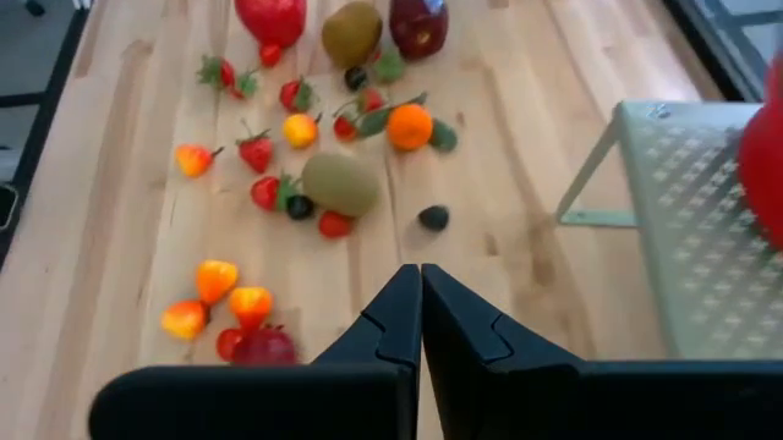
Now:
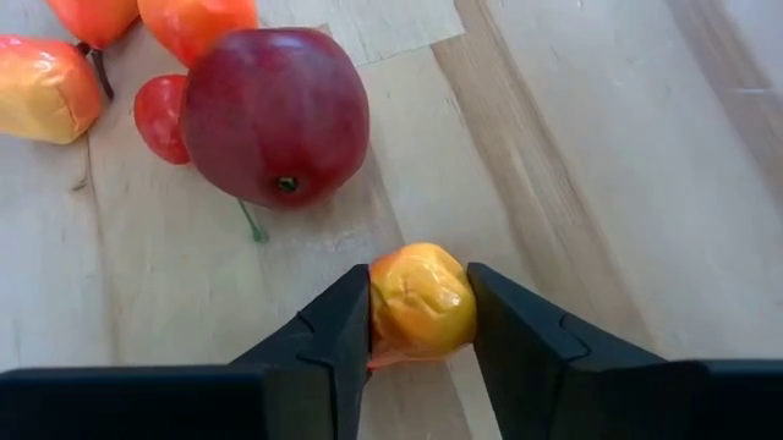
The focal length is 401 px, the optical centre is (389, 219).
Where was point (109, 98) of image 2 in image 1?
[207, 322]
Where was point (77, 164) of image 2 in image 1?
[188, 348]
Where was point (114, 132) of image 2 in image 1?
[205, 337]
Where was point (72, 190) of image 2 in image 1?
[183, 358]
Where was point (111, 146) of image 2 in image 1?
[203, 343]
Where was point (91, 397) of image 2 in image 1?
on the gripper
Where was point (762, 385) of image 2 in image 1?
on the gripper
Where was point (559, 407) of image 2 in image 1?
on the gripper
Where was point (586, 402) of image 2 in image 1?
on the gripper
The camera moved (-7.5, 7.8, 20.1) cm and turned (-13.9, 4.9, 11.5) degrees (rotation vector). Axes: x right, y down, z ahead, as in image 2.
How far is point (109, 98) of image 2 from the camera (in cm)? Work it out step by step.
Same point in image 1: (207, 322)
Lens distortion: small
Without the rotation = (207, 322) rotated by (13.9, -4.9, -11.5) degrees = (188, 262)
Shift in y = 262 - 98 = 164 px
Pixels from centre = 262 - 219 = 43 px
Depth = (focal length * move down - pixels from centre * move ahead) / shift = (401 * 7.8 - 43 * 20.1) / 164 = (3127.8 - 864.3) / 164 = 2263.5 / 164 = 13.8 cm
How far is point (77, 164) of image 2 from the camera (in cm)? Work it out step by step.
Same point in image 1: (188, 348)
Lens distortion: small
Without the rotation = (188, 348) rotated by (13.9, -4.9, -11.5) degrees = (177, 290)
Shift in y = 290 - 164 = 126 px
Pixels from centre = 290 - 219 = 71 px
Depth = (focal length * move down - pixels from centre * move ahead) / shift = (401 * 7.8 - 71 * 20.1) / 126 = (3127.8 - 1427.1) / 126 = 1700.7 / 126 = 13.5 cm
